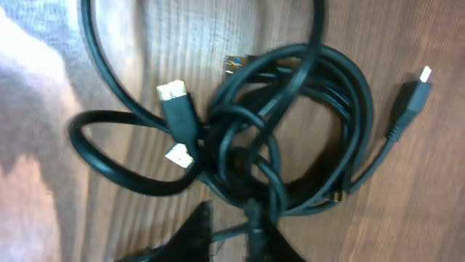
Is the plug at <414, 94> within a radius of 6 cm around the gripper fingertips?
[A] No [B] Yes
A
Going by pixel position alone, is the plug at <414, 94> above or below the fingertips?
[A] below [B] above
B
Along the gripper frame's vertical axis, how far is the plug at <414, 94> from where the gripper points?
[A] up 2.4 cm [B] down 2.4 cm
A
